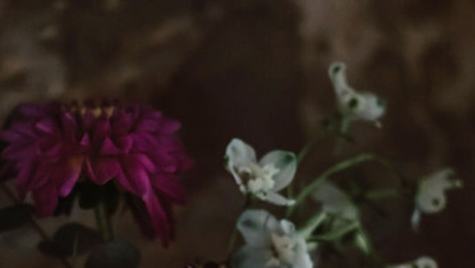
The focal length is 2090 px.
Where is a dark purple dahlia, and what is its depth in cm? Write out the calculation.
Position in the image: (96, 158)
Opposite edges: (0, 138), (183, 173)
Apparent size = √((183 - 0)² + (173 - 138)²) = 186 px
True size ≈ 7.1 cm
Depth = focal length × true size / apparent size = 2090 × 7.1 / 186 = 79.8 cm
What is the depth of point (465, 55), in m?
0.958
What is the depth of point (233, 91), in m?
0.957
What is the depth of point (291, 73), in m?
0.962
